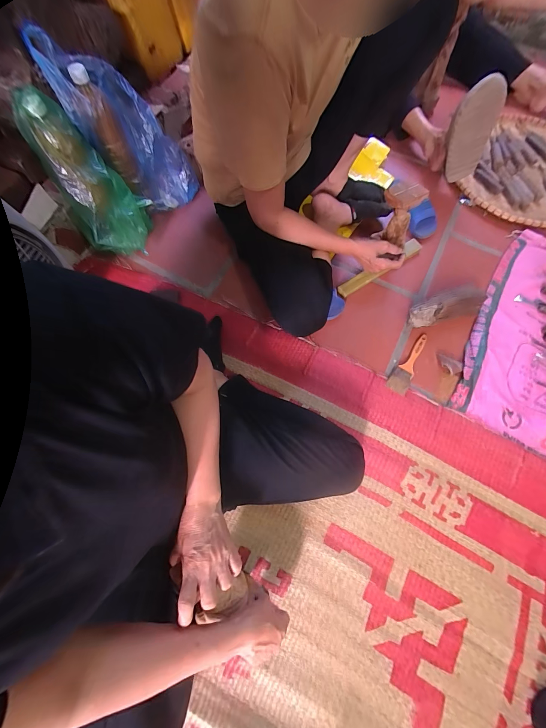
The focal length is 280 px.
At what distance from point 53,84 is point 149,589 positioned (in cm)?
86.5

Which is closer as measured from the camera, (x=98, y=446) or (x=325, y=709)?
(x=98, y=446)

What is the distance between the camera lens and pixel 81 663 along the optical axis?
0.29m

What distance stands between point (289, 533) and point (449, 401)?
1.571 ft

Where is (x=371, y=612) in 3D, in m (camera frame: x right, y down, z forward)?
(0.190, 0.478, 0.541)

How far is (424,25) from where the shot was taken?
43.4cm

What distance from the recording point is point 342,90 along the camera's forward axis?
0.54 meters

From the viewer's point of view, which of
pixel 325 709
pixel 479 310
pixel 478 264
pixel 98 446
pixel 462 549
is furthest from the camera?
pixel 478 264

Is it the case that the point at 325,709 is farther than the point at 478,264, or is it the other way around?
the point at 478,264

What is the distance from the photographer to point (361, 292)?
2.558 ft

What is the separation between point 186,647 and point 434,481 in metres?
0.54

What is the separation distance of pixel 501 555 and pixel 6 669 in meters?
0.77

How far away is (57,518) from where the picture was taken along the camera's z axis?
0.644ft

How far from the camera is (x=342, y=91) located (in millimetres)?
547

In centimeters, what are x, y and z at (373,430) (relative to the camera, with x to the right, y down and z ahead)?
(23.2, 15.5, 65.1)

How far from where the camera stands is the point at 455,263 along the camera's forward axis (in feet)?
2.65

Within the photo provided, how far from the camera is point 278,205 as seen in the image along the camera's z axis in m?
0.62

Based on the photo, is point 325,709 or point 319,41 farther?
point 325,709

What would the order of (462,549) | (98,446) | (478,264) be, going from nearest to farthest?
(98,446) → (462,549) → (478,264)

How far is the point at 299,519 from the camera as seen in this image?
1.926 feet

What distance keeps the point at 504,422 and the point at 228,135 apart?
846 millimetres

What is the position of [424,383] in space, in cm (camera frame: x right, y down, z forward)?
(36.9, 4.7, 68.6)

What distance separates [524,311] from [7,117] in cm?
132.8
